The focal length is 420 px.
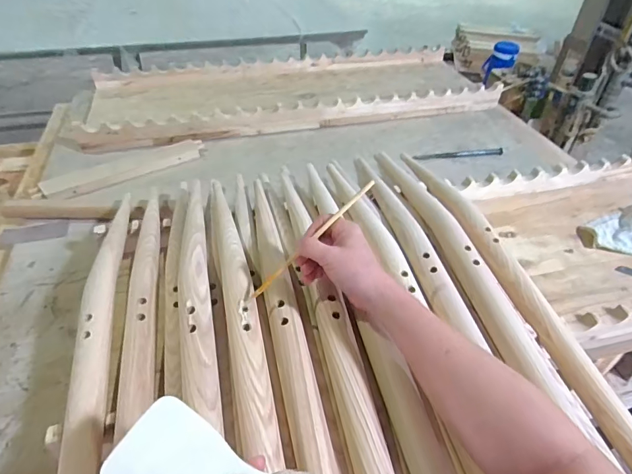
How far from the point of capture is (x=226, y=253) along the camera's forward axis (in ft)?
1.811

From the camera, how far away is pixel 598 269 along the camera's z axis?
67.6 centimetres

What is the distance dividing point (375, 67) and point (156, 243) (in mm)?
969

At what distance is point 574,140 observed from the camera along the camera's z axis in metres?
1.709

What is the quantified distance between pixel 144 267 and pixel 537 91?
1.705 meters

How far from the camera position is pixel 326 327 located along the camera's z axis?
474mm

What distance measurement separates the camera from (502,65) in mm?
2035

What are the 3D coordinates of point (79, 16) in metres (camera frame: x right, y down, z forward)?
(-1.238, -1.152, 2.216)

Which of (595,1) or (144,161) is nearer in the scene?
(144,161)

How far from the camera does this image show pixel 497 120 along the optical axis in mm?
1140

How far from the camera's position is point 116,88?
3.930 feet

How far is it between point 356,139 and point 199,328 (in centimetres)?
69.2

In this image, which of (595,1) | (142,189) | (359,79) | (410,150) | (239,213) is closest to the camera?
(239,213)

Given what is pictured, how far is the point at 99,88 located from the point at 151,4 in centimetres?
153.8

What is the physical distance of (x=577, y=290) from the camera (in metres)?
0.654

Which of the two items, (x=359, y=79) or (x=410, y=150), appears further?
(x=359, y=79)

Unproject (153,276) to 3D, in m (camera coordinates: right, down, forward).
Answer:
(-0.217, 0.053, 0.565)

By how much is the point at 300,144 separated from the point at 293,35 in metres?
1.289

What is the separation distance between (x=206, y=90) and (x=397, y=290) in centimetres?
99.0

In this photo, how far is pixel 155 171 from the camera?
3.052 feet

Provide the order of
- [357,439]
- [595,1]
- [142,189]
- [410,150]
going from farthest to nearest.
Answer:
1. [595,1]
2. [410,150]
3. [142,189]
4. [357,439]

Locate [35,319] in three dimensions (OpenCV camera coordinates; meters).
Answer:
(-0.414, 0.122, 0.624)

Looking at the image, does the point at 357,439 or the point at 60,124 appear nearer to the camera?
the point at 357,439
